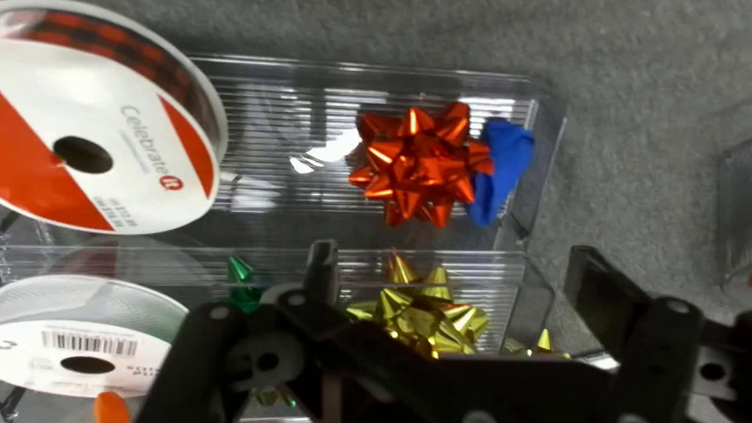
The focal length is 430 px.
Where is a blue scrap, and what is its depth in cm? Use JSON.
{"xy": [504, 165], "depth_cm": 21.9}
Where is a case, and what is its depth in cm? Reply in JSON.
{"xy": [353, 66], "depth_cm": 20.2}
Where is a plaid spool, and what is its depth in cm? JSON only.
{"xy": [117, 117], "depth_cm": 14.9}
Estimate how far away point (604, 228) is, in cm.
26.9
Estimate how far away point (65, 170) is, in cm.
16.9
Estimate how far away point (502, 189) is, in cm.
22.4
